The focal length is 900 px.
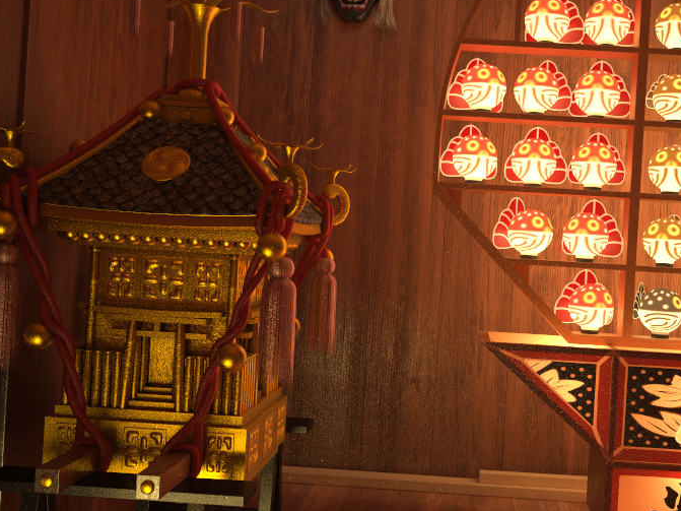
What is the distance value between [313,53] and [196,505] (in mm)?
2176

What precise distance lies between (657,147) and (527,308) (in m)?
0.77

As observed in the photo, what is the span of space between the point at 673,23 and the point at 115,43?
1594 millimetres

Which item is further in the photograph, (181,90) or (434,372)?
(434,372)

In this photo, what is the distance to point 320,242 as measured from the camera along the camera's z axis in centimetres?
210

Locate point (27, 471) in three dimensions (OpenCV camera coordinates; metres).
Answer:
(-0.55, 0.38, 1.66)

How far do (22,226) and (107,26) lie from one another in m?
0.73

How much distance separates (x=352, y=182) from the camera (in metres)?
3.38

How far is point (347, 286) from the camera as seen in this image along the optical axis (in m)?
3.39

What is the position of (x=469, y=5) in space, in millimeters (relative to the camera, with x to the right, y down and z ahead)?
(481, -935, 3316)

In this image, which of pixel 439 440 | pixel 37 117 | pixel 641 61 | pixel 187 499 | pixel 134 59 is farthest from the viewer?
pixel 439 440

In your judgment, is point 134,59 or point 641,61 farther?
point 641,61

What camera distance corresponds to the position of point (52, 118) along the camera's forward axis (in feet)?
6.41

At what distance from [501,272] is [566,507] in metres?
0.87

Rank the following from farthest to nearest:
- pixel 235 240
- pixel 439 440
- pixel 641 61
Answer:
pixel 439 440
pixel 641 61
pixel 235 240

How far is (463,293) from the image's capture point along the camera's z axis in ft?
10.9

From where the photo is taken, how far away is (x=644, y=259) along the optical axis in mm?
3232

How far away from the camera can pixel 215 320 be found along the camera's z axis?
177 centimetres

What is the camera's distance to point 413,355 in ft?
11.0

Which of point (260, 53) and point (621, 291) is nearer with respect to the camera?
point (260, 53)

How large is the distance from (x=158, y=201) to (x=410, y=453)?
6.45 ft

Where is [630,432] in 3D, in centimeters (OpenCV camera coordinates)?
(84, 51, 252)

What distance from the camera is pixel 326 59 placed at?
3.39m
